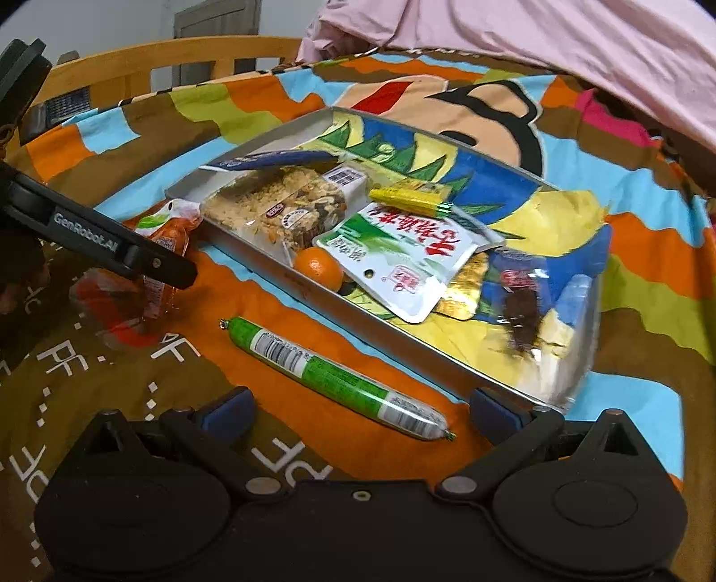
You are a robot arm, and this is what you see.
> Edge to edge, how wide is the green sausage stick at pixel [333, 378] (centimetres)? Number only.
1.8
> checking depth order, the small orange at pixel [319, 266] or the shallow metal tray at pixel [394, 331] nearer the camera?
shallow metal tray
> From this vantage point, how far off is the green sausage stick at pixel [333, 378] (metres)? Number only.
0.167
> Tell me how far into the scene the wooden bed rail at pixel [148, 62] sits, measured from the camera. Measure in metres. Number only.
0.370
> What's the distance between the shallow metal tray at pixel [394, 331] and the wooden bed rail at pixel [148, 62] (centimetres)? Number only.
62.0
